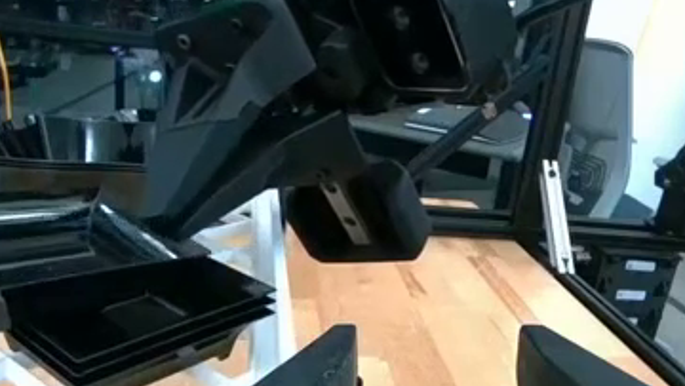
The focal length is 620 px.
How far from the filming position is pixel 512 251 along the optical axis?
2.503 feet

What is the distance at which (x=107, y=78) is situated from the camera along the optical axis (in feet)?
12.017

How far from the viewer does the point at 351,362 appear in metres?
0.088

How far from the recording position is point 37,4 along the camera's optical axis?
356.8cm

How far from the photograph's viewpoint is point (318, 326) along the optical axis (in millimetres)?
514

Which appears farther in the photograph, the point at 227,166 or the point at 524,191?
the point at 524,191

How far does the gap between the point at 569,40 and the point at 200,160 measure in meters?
0.692

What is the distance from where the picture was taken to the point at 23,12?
356.1 centimetres

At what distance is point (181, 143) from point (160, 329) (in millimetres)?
63

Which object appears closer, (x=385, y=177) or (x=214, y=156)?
(x=214, y=156)

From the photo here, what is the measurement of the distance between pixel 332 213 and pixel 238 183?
92 mm

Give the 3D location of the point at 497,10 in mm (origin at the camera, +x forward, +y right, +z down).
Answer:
(203, 51, -59)

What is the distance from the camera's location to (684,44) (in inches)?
127.77

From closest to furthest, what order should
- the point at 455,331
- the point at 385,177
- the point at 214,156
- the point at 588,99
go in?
the point at 214,156 < the point at 385,177 < the point at 455,331 < the point at 588,99

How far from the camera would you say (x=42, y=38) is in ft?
11.760

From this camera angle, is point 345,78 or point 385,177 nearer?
point 345,78

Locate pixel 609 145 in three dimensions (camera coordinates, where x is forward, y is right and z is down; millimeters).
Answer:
(1966, 871, -155)

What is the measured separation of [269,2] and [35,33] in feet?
12.643

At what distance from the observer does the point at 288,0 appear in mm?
205

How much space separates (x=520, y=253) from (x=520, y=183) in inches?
4.19

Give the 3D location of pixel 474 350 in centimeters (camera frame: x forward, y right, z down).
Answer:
(50.1, 11.1, 13.2)

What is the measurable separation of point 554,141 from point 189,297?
70.8 cm

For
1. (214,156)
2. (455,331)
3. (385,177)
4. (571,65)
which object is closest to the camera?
(214,156)
